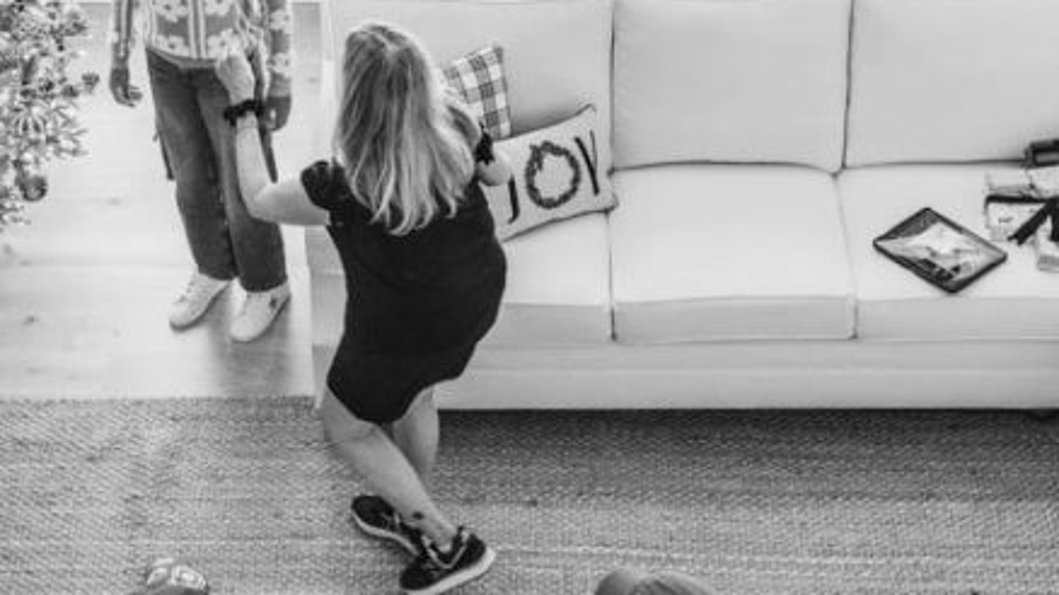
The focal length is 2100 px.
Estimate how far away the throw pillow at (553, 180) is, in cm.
475.4
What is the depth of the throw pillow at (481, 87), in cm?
476.2
